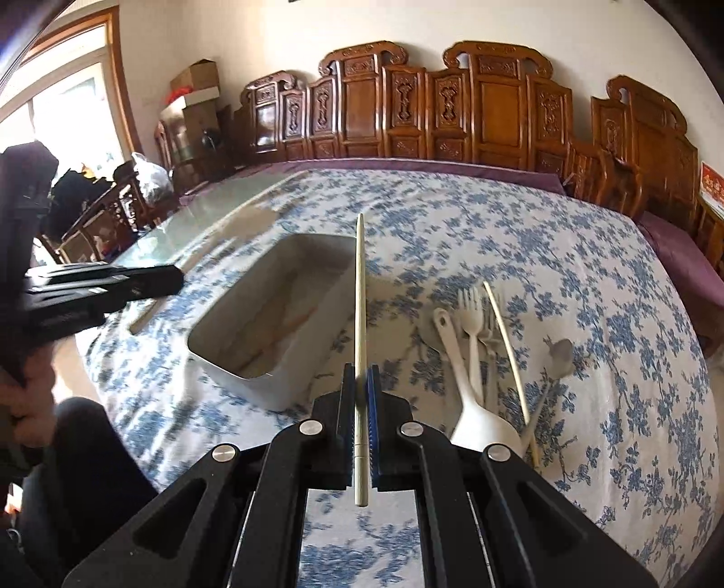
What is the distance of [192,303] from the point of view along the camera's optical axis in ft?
1.201

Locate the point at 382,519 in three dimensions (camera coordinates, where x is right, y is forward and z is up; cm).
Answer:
(1.5, 15.2, -14.9)

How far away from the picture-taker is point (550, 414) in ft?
0.606

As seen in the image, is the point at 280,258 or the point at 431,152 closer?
the point at 280,258

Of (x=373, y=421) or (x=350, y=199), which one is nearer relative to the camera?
(x=373, y=421)

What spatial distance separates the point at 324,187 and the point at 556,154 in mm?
1051

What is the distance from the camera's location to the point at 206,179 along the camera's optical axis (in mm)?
1553

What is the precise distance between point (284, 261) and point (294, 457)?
32.3 cm

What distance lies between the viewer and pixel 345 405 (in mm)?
93

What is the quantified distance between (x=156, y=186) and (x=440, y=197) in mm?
1893

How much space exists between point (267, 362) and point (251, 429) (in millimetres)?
76

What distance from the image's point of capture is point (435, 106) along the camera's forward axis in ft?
3.391

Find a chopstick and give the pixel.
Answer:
[360, 308]

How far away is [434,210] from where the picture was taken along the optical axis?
0.480m

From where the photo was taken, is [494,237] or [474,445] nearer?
[474,445]

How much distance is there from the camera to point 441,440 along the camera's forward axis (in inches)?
2.89

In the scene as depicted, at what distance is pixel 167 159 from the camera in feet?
4.711

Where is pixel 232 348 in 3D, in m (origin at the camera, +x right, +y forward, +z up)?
(-0.144, 0.289, -0.049)
